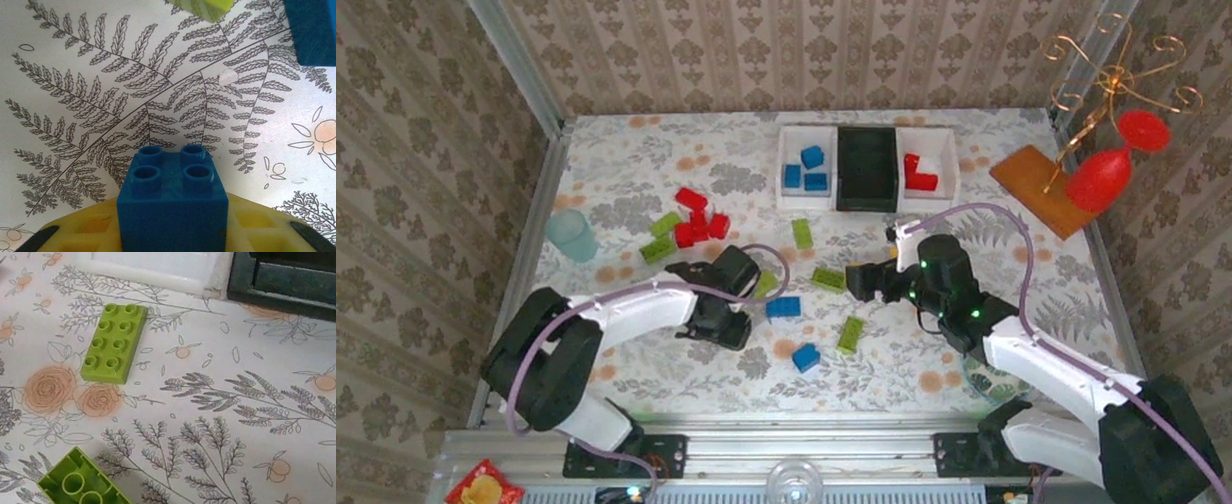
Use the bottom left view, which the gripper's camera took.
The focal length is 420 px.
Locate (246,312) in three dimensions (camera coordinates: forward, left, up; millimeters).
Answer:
(299, -53, 45)

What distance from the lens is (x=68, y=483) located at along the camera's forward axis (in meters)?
0.228

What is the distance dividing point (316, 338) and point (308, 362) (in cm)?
1.9

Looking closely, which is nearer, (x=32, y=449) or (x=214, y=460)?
(x=214, y=460)

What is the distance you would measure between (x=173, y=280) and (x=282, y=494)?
0.152 m

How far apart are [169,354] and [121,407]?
50 millimetres

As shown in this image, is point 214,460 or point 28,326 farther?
point 28,326

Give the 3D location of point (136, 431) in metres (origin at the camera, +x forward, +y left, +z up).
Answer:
(0.260, 0.020, -0.033)

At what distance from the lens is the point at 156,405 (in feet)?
0.881

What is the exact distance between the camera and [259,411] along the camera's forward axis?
0.836 feet

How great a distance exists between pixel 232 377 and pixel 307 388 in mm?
44

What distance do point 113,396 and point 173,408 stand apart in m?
0.042

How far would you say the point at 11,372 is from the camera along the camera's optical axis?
0.306 metres

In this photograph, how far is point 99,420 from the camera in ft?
0.884

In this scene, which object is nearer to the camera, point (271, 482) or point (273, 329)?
point (271, 482)

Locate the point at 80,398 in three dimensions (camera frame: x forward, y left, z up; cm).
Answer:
(28.2, 6.1, -1.4)

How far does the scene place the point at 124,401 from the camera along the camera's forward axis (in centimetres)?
27.4

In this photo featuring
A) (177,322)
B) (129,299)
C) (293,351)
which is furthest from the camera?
(129,299)

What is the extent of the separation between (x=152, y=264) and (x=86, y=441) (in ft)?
0.425

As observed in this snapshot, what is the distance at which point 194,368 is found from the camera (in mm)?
280

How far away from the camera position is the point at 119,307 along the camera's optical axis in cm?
31.0

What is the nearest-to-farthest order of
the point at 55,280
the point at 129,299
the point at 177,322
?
the point at 177,322 → the point at 129,299 → the point at 55,280

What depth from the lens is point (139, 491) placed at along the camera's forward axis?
0.238 metres
